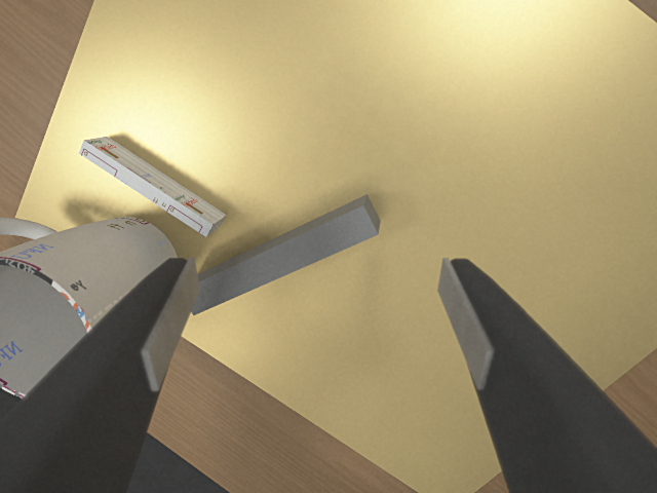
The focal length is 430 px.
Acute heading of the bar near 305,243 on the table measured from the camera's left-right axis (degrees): 28
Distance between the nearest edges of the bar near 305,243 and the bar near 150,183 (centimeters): 2
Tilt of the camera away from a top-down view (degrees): 22
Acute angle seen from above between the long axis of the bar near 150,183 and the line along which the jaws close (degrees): 32
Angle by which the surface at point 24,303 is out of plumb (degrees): 4
